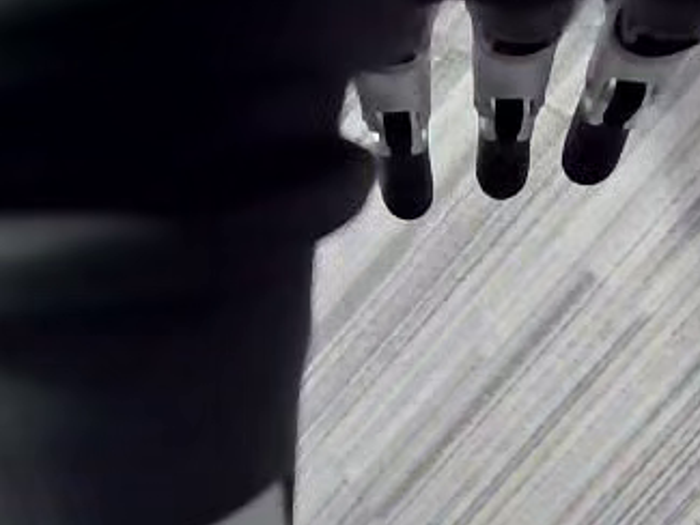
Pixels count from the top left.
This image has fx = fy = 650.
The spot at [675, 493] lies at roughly 54 cm from the camera.
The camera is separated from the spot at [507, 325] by 70 cm.
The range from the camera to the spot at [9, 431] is 6 cm.
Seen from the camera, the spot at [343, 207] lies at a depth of 7 cm.
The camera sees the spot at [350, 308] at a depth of 82 cm.
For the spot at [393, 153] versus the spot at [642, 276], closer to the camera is the spot at [393, 153].
